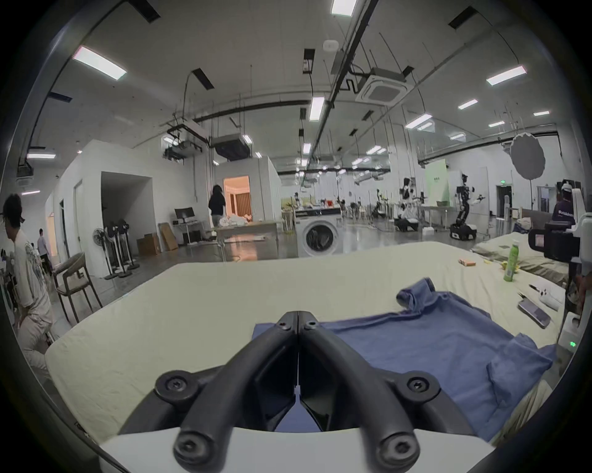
Of the two, the surface at 384,310 and the surface at 156,262, the farther is the surface at 156,262.
The estimated depth of the surface at 409,189 from the camera is 417 centimeters.
In this image, the depth of the surface at 170,363 is roughly 27 centimeters.
From the surface at 170,363 to the surface at 300,222 it is 196 centimeters.
Depth-wise, of the surface at 300,222 and the surface at 190,256, the nearer is the surface at 300,222.
In the real scene, the surface at 190,256 and the surface at 156,262 are separated by 88 centimeters, point to point.
The range from the camera to the surface at 220,238 is 214 centimeters.
